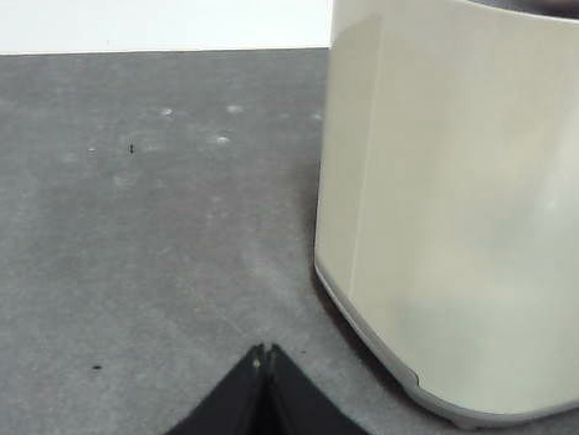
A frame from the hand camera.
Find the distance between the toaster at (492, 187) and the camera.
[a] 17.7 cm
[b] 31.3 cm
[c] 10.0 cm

[a]

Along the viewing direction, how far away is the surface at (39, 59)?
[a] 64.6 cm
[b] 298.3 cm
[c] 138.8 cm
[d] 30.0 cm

[a]

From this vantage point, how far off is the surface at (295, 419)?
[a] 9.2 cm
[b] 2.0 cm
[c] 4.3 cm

[a]

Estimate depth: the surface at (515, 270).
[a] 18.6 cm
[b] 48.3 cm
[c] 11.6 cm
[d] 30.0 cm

[a]

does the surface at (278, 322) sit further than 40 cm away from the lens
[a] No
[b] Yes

[a]

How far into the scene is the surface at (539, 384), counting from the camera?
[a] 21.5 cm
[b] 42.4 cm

[a]

